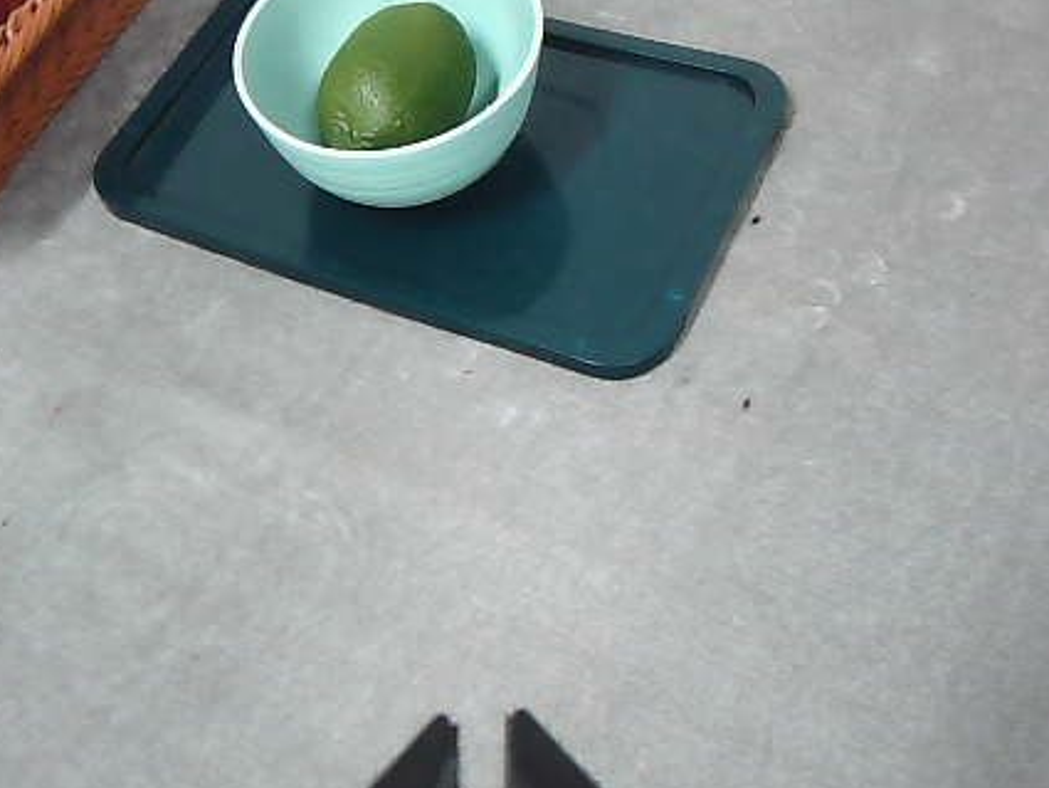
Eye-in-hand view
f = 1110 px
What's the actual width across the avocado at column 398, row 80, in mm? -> 57 mm
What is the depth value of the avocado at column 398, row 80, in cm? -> 41.0 cm
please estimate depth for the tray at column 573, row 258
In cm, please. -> 43.6 cm
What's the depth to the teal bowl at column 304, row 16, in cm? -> 43.6 cm
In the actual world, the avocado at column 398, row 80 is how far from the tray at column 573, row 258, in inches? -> 3.7 in
